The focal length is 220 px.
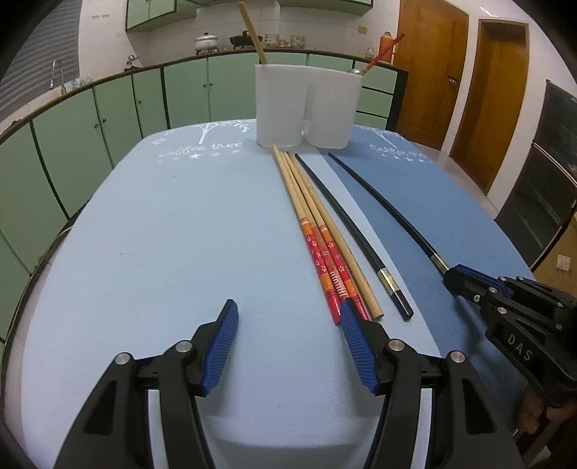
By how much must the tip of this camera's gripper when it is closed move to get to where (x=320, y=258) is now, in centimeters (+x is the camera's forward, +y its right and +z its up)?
(2.4, 2.2, 2.6)

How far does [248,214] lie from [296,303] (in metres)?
0.09

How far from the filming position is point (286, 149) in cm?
29.2

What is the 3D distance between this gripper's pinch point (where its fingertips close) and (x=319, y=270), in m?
0.03

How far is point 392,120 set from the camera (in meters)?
1.55

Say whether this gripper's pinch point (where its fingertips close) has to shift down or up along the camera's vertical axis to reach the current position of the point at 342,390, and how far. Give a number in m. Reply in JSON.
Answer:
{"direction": "down", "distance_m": 0.043}

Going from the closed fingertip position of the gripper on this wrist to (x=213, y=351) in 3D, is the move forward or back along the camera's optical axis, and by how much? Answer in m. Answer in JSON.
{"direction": "back", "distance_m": 0.053}

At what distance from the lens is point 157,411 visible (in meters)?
0.08

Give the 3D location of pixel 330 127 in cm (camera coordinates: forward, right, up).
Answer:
(28.4, 6.0, 17.1)

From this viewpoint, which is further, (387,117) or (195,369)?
(387,117)

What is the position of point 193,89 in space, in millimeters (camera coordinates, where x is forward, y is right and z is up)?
(1469, -841, 1385)

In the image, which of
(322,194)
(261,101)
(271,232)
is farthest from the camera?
(261,101)

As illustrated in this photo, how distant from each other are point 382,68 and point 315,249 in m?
1.92

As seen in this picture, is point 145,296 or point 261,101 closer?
point 145,296

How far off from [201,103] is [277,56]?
791 mm

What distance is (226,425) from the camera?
80 millimetres

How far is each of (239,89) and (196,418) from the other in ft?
6.63

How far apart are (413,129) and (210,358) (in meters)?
2.83

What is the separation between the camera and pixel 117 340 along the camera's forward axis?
10.1cm

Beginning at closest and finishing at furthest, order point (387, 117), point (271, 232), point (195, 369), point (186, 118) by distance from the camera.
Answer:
point (195, 369) < point (271, 232) < point (387, 117) < point (186, 118)

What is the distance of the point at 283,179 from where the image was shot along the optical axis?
0.760ft

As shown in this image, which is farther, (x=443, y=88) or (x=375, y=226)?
(x=443, y=88)

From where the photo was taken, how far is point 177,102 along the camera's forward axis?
1552 millimetres

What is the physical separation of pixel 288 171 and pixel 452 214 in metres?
0.21

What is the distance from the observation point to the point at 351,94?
0.803ft

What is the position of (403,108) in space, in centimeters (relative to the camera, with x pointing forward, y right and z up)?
(186.6, 128.0, 152.1)

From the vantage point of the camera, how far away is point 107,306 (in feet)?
0.38
